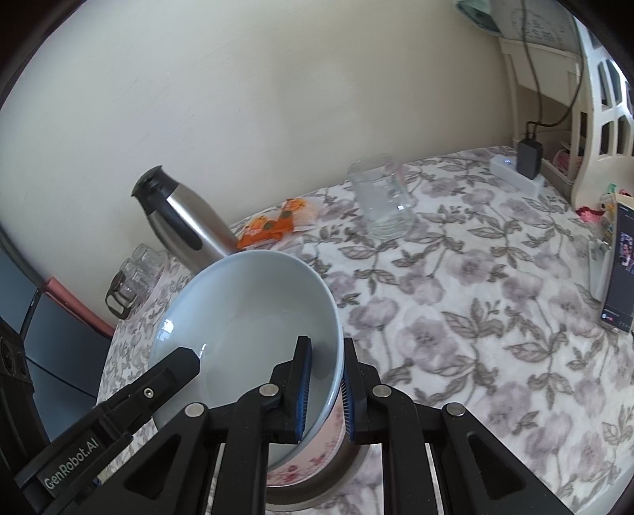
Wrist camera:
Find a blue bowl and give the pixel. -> (254, 313)
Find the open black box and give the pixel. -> Open black box not visible.
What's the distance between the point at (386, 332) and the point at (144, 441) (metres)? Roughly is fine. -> 0.52
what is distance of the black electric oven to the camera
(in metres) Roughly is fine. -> Not in frame.
